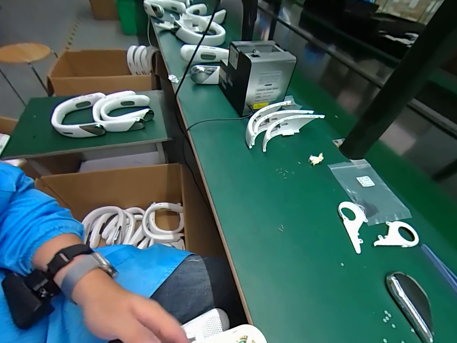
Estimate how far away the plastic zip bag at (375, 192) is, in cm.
41.8
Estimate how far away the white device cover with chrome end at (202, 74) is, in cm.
62.6
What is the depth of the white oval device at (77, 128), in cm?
83.5
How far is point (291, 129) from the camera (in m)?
0.47
